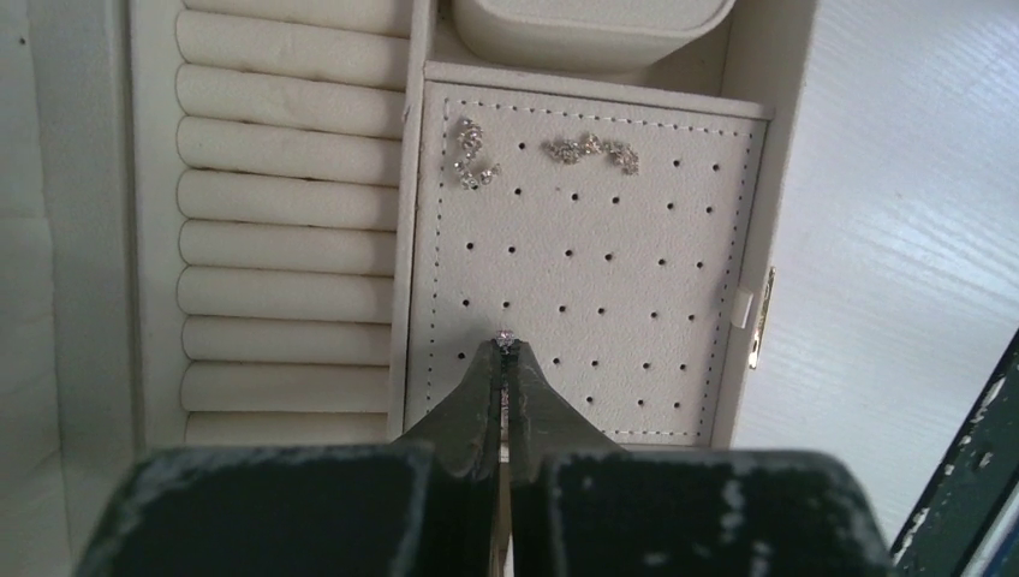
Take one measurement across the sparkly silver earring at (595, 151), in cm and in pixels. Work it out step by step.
Actual size ≈ 2.6 cm
Endpoints: (545, 143), (638, 159)
Size in pixels = √((638 - 545)² + (159 - 143)²) = 94 px
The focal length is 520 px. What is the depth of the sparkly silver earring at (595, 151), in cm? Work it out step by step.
Distance from the camera = focal length · actual size / size in pixels = 520 · 2.6 / 94 = 14.4 cm
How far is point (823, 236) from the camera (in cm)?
23.9
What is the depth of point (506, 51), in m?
0.14
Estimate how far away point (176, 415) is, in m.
0.14
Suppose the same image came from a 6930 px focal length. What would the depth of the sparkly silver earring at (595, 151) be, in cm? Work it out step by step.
Distance from the camera = focal length · actual size / size in pixels = 6930 · 2.6 / 94 = 191.7 cm
